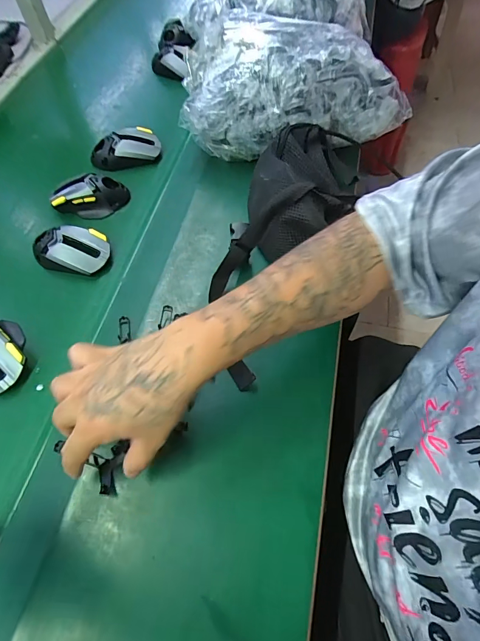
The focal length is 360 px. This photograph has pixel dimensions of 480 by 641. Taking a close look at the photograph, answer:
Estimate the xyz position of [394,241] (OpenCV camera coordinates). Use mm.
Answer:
(134, -69, 315)

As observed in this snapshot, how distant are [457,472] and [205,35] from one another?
0.64 meters

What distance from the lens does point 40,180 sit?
928mm

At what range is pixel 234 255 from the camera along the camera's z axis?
0.48 meters

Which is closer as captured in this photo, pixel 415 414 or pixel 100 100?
pixel 415 414

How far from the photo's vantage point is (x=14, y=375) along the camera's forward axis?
16.35 inches

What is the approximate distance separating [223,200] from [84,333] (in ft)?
0.95

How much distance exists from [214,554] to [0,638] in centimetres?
19.2

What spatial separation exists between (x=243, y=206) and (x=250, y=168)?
8.4 centimetres

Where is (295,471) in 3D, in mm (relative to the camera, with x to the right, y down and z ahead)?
(59, 160, 387)

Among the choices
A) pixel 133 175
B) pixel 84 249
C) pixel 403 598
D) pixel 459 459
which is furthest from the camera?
pixel 133 175

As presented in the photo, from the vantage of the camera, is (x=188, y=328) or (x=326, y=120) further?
(x=326, y=120)

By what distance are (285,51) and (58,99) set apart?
56.5 cm

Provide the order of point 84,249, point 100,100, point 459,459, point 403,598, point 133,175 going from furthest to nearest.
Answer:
point 100,100
point 133,175
point 84,249
point 403,598
point 459,459

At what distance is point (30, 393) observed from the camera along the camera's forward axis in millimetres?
423

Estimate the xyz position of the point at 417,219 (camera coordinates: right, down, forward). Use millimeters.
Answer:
(147, -83, 301)

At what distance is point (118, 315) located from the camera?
0.47m

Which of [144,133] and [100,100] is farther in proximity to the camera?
[100,100]

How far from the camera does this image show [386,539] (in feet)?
1.12

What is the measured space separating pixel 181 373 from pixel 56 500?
216mm

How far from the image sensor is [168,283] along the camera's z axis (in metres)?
0.49

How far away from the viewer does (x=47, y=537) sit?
0.36 meters

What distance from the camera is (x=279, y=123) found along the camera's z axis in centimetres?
53.7
